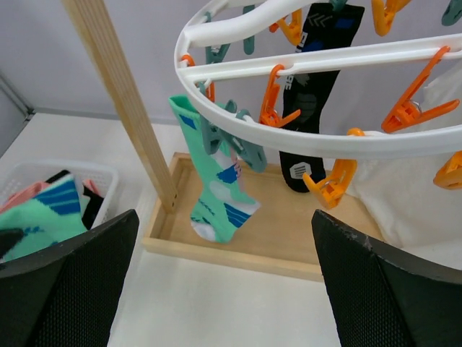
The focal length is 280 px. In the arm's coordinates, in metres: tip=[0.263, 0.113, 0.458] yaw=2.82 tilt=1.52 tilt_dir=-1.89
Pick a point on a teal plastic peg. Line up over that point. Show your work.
Teal plastic peg: pixel (247, 52)
Where the gripper would land: (240, 335)
Error right in the image ≈ 0.025 m
Error up in the image ≈ 0.291 m
Image right, in the arm's axes = (cos(yaw), sin(yaw)) = (cos(2.82), sin(2.82)) = (-0.949, 0.316)
Image up, in the arm's axes = (-sin(yaw), cos(yaw)) = (-0.316, -0.949)
Move = error right × image right + error up × image up = 0.025 × (-0.949, 0.316) + 0.291 × (-0.316, -0.949) = (-0.116, -0.268) m
Goal = tip + move = (0.263, 0.113) + (-0.116, -0.268) = (0.147, -0.155) m
Distance to move = √((-0.116)² + (-0.268)²) = 0.292 m
Lined up already (within 0.02 m)? 0.292 ≥ 0.02, so no
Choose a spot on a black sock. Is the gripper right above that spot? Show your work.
Black sock: pixel (329, 29)
Where the gripper would land: (240, 335)
Error right in the image ≈ 0.134 m
Error up in the image ≈ 0.308 m
Image right, in the arm's axes = (cos(yaw), sin(yaw)) = (cos(2.82), sin(2.82)) = (-0.949, 0.316)
Image up, in the arm's axes = (-sin(yaw), cos(yaw)) = (-0.316, -0.949)
Move = error right × image right + error up × image up = 0.134 × (-0.949, 0.316) + 0.308 × (-0.316, -0.949) = (-0.224, -0.250) m
Goal = tip + move = (0.263, 0.113) + (-0.224, -0.250) = (0.039, -0.137) m
Distance to move = √((-0.224)² + (-0.250)²) = 0.336 m
Lined up (within 0.02 m)? 0.336 ≥ 0.02, so no
